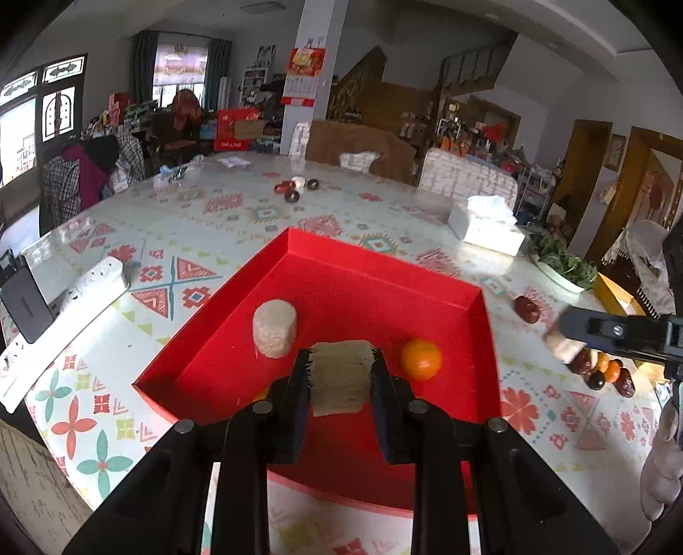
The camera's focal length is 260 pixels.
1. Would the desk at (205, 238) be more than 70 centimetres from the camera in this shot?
No.
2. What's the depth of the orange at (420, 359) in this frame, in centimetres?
18.3 centimetres.
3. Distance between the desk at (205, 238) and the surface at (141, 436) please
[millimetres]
260 millimetres.
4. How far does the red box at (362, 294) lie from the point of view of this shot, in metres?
0.269 metres.
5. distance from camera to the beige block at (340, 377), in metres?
0.104 metres.
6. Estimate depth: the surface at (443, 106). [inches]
91.0 inches.
